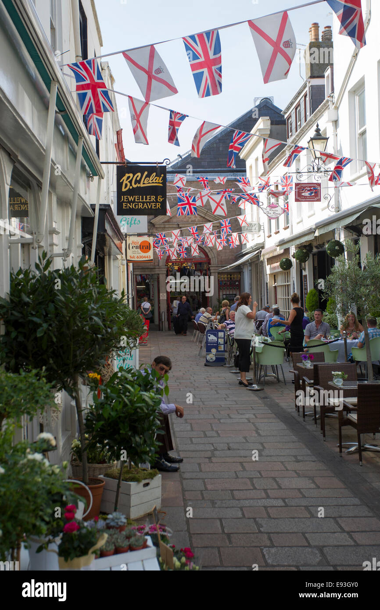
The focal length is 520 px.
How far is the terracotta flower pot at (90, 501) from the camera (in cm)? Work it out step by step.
Edge pixels: (89, 478), (89, 520)
Actual span ~ 31.1 cm
Span in pixels = 520 - 478 = 42 px
Distance from the camera = focal length * actual span / span in pixels = 520 * 31.1 / 42 = 385.0 cm
